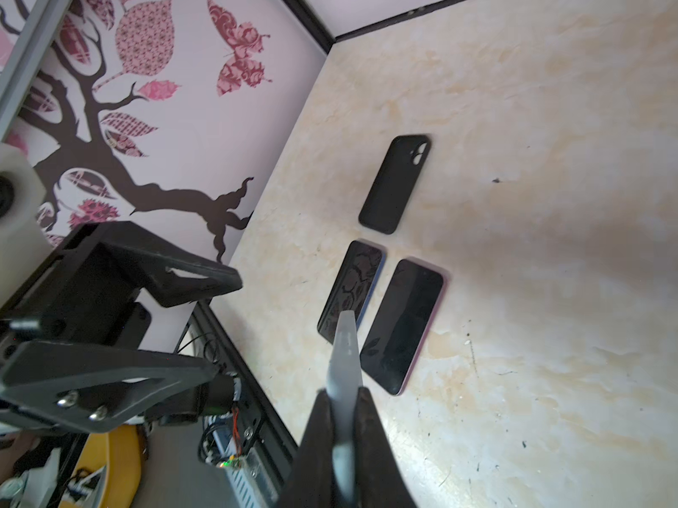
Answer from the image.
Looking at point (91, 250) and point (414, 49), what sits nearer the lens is point (91, 250).
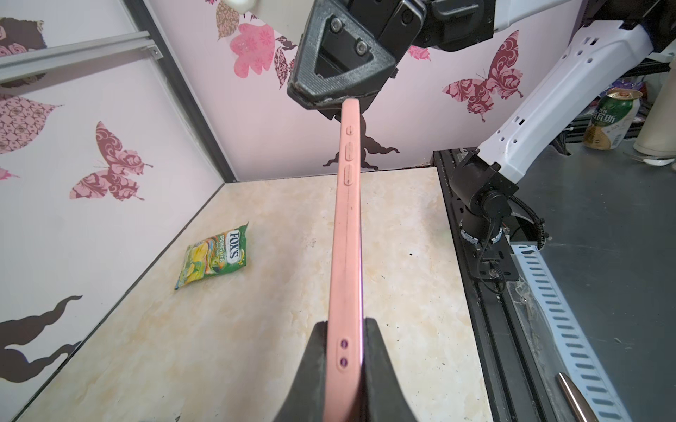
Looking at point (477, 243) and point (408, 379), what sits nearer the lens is point (408, 379).
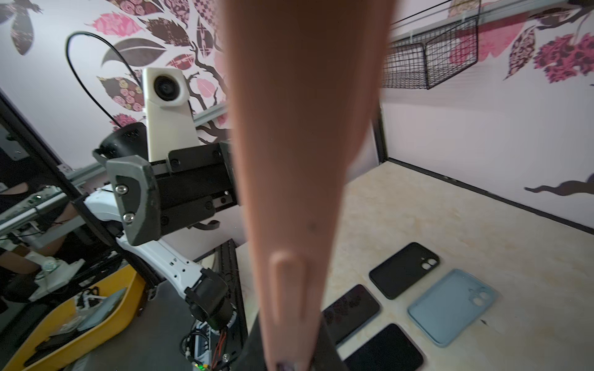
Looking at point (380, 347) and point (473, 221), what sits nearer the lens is point (380, 347).
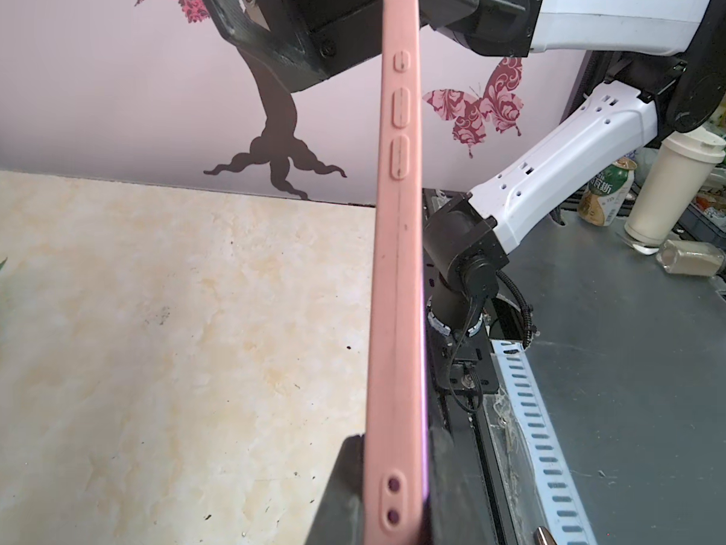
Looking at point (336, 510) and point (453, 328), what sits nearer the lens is point (336, 510).
